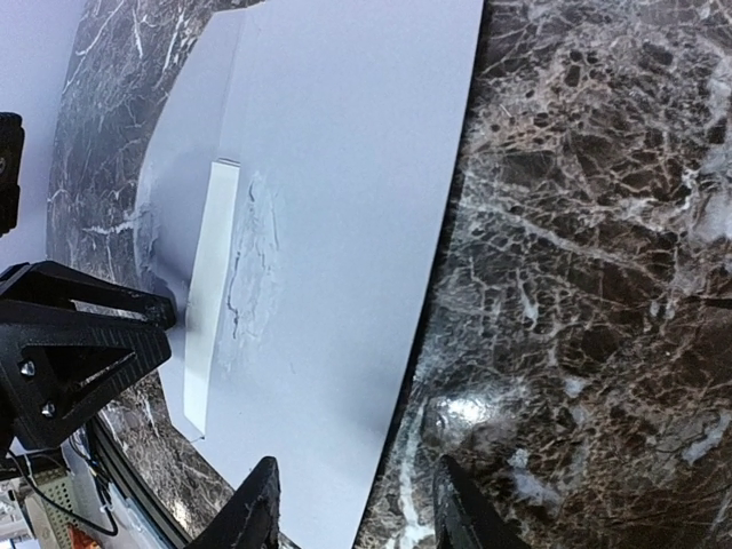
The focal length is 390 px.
[request] Pixel (482, 403) and pixel (353, 534): how much farther off is the second one?
[reply] 1 in.
[request] How far is pixel (345, 195) located from pixel (482, 403)?
A: 3 in
B: 4 in
[reply] A
[request] Which of pixel (341, 301) or pixel (133, 410) is the shorter distance from the camera?
A: pixel (133, 410)
B: pixel (341, 301)
[reply] B
[request] Give the depth of pixel (76, 484) relative to the camera.
A: 41 in
B: 20 in
[reply] B
